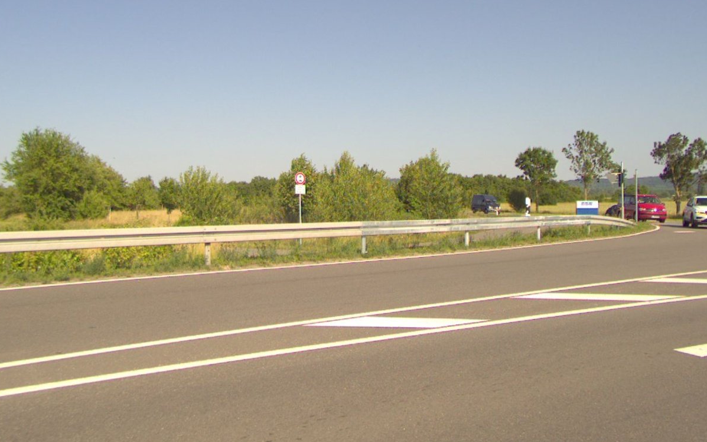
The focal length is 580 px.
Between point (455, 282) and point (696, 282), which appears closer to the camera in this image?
point (455, 282)

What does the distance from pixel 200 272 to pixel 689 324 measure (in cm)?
682

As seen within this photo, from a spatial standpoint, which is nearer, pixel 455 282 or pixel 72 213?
pixel 455 282

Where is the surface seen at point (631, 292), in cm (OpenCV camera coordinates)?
(399, 98, 901)

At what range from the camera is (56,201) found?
56.2 meters

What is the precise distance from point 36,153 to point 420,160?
1576 inches

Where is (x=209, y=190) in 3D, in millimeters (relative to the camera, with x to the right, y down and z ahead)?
(-10014, -2003, 39434)

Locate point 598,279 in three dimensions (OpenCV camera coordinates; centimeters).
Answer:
(404, 92, 1028)

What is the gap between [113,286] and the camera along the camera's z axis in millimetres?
8071

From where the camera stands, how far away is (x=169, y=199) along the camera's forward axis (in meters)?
45.5

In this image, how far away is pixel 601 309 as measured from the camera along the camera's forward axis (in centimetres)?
757

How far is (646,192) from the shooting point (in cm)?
4555

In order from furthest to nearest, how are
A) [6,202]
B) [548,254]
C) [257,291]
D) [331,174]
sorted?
[6,202], [331,174], [548,254], [257,291]

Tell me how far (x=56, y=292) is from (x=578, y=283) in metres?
7.79

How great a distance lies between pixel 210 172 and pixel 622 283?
33242 mm

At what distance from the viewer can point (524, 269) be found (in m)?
11.3

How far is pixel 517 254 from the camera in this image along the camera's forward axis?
13.7 m

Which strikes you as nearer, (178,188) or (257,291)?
(257,291)

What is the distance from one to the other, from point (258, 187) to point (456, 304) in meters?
38.5

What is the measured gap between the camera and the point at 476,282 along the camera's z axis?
31.1 feet

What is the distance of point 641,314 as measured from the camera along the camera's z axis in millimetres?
7461

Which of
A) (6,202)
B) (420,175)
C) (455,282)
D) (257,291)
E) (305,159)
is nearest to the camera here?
(257,291)

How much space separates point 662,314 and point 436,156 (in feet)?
123
